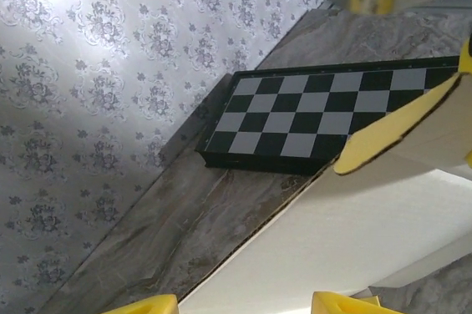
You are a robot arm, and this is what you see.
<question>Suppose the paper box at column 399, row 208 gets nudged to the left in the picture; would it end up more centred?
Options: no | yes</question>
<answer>yes</answer>
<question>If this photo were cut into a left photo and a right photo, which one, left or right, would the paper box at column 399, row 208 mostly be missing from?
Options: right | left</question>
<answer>left</answer>
